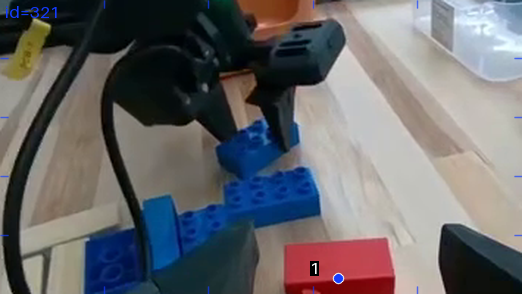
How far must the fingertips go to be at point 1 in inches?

6.1 in

